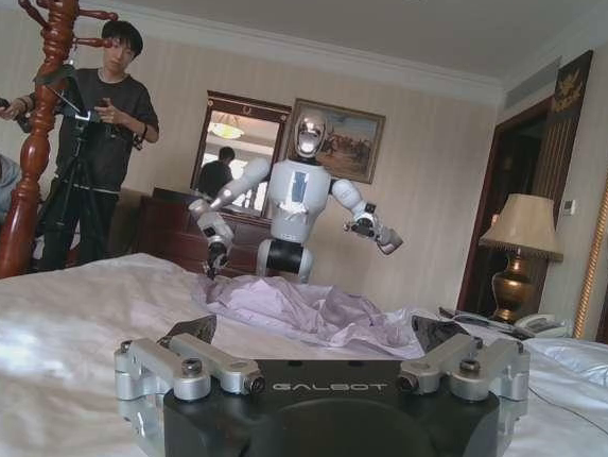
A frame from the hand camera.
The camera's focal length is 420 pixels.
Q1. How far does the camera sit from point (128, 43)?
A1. Approx. 2112 mm.

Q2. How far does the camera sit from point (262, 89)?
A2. Approx. 3707 mm.

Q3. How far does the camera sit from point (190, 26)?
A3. Approx. 3709 mm.

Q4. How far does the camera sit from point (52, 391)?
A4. Approx. 531 mm.

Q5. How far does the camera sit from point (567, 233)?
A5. Approx. 2357 mm.

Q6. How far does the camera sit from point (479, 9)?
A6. Approx. 2705 mm.

